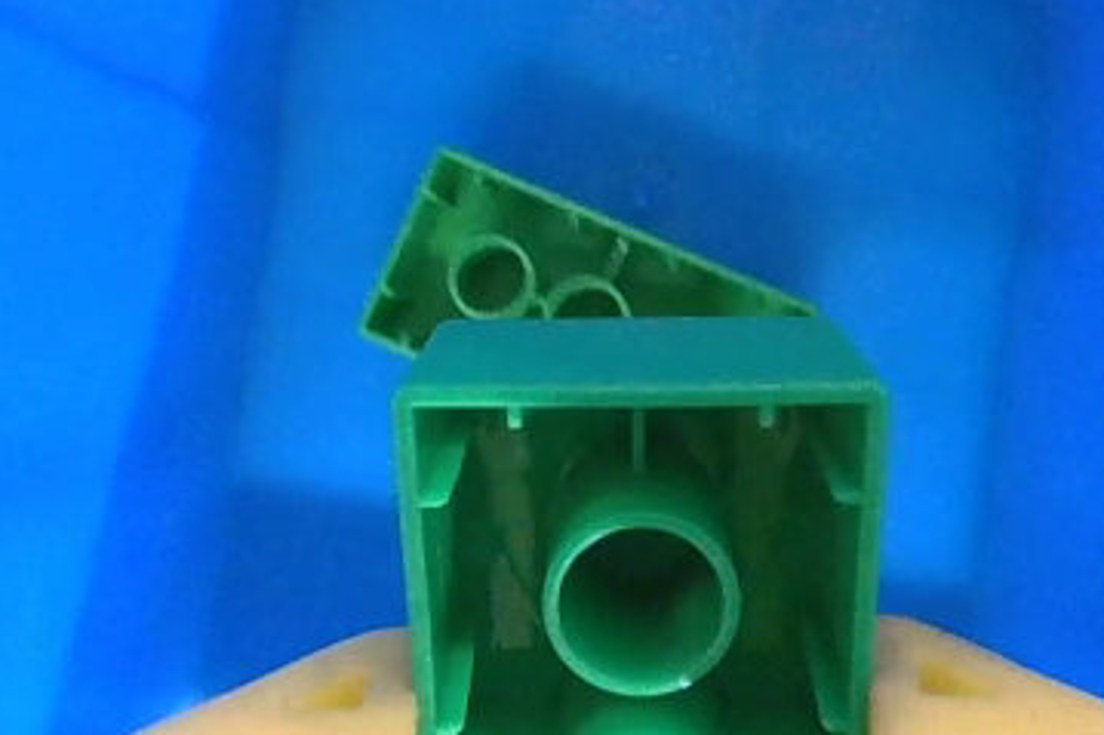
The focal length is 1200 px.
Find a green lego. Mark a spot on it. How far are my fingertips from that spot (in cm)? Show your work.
Where the fingertips would meet: at (640, 689), depth ≈ 9.3 cm
Green lego: at (641, 502), depth ≈ 8.0 cm
Forward = object depth - fingertip depth = 8.0 - 9.3 = -1.3 cm
Right of the fingertips ≈ 0.0 cm
Down from the fingertips ≈ -1.8 cm
Distance = sqrt(forward^2 + right^2 + down^2) = sqrt((-1.3)^2 + 0.0^2 + (-1.8)^2) = 2.2 cm
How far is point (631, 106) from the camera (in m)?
0.207
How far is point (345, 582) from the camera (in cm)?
20.1
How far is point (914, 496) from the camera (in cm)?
19.9
